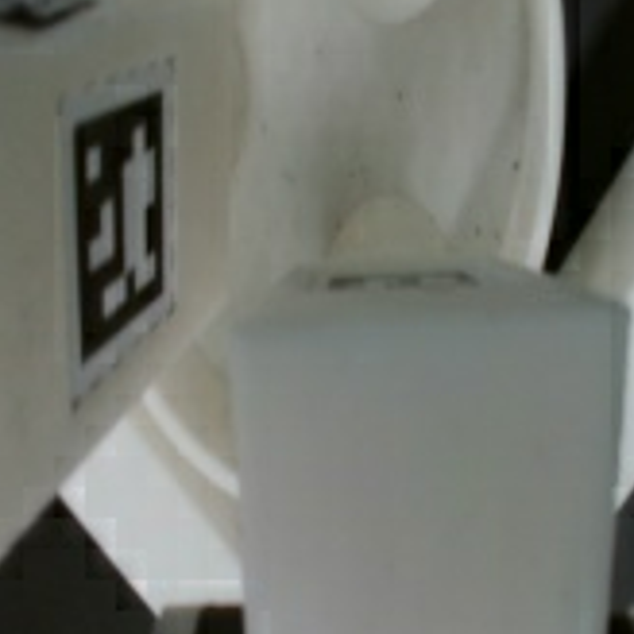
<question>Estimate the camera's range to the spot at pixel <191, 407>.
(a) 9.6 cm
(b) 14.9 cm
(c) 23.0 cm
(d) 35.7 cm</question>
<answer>(b)</answer>
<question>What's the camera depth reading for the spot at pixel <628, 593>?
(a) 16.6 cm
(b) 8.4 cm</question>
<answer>(a)</answer>
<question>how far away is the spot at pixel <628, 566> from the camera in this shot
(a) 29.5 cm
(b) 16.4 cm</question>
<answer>(b)</answer>
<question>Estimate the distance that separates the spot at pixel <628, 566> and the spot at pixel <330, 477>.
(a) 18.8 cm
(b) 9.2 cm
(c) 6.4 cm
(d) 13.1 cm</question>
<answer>(d)</answer>
